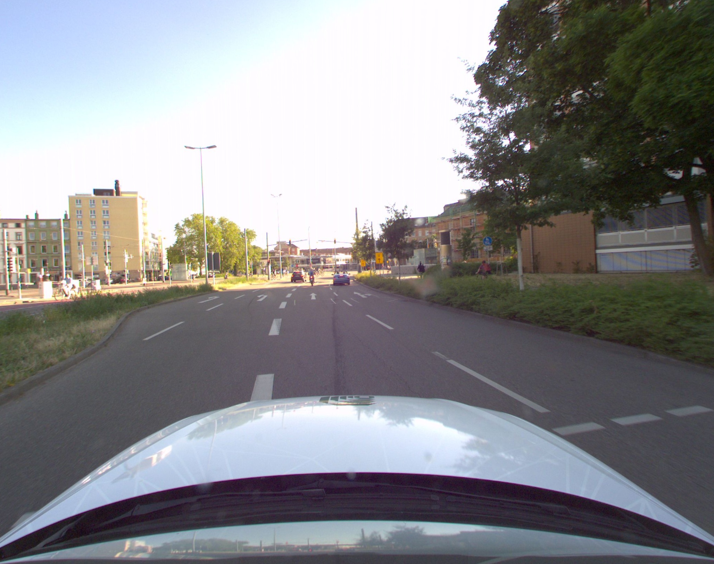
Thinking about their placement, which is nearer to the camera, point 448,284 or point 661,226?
point 448,284

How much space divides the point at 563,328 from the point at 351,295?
1336 centimetres

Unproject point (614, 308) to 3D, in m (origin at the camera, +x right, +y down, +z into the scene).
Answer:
(4.65, 0.46, 6.36)

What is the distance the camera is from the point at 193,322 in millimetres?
10337

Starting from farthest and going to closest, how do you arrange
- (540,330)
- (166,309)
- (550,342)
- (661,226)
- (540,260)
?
(540,260)
(661,226)
(166,309)
(540,330)
(550,342)

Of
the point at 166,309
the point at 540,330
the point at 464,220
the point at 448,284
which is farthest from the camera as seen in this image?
the point at 464,220

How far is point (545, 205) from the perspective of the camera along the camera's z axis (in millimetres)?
8397

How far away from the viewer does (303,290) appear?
2627 centimetres

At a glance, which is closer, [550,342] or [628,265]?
[550,342]

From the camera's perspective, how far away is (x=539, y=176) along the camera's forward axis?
8.90m

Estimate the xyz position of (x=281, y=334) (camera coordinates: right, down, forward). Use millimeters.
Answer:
(-1858, 1255, 8237)

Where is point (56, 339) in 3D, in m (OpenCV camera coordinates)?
(-6.94, 1.30, 7.52)

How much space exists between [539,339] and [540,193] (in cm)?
390

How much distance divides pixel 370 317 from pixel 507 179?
217 inches

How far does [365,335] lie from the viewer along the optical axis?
7897 mm

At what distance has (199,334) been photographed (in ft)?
27.3

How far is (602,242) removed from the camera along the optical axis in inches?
1000

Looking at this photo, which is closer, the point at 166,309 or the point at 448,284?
the point at 448,284

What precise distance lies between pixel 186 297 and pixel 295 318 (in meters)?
12.5

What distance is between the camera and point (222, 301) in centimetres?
1770

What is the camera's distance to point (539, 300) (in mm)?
8390

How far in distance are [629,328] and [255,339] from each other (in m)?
7.14

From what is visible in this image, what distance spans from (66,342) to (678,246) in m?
30.0
